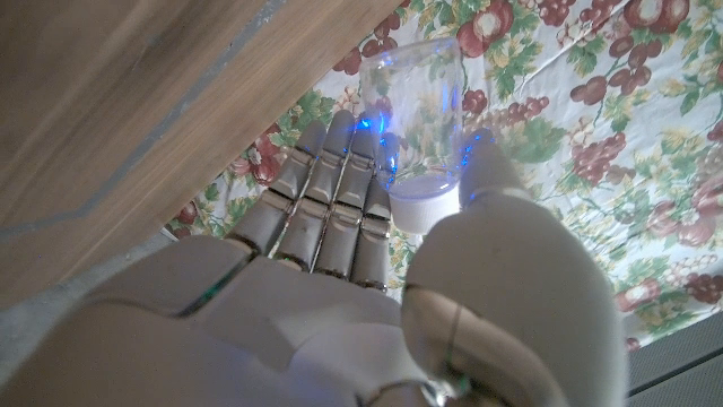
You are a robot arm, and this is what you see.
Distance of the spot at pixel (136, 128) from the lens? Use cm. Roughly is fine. roughly 21 cm
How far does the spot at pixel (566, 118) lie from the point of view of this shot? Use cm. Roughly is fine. roughly 44 cm
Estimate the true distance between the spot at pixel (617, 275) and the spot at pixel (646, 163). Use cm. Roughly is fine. roughly 21 cm
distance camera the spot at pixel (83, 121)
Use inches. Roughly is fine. roughly 7 in
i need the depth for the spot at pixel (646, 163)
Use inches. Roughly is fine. roughly 18 in
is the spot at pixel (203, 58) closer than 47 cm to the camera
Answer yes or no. yes
